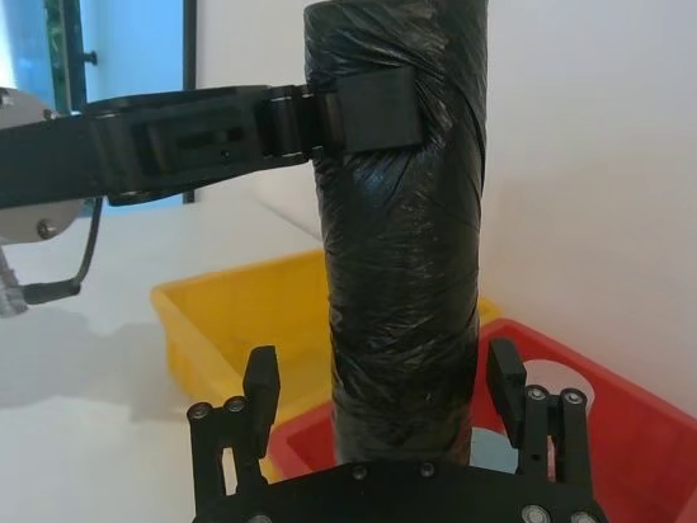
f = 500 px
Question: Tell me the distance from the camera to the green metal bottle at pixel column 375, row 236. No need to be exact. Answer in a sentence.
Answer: I don't see the green metal bottle anywhere in the frame.

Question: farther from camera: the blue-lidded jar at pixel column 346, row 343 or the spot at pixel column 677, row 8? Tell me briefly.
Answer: I don't see any blue-lidded jar in this image.

